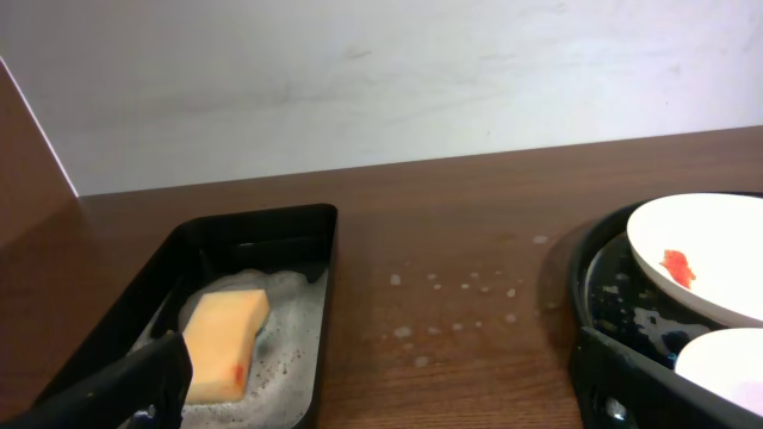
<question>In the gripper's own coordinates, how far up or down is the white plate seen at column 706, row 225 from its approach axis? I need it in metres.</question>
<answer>Down by 0.104 metres.</answer>
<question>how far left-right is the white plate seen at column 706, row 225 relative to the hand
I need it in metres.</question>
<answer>Right by 0.323 metres.</answer>
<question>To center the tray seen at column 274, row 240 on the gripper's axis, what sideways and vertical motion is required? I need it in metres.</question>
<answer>Left by 0.120 metres, then down by 0.143 metres.</answer>
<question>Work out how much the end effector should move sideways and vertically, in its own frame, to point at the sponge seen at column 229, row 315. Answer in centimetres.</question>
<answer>Left by 12.0 centimetres, then down by 13.2 centimetres.</answer>
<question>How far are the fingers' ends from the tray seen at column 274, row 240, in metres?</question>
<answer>0.358 metres.</answer>
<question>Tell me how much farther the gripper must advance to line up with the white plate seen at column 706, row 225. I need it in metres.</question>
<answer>0.268 metres.</answer>
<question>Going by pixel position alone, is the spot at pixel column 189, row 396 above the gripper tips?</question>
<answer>No.</answer>
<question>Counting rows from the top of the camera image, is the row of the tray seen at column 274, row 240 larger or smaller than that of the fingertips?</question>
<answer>Smaller.</answer>
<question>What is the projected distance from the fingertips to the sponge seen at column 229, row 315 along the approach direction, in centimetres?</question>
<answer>16.8 centimetres.</answer>
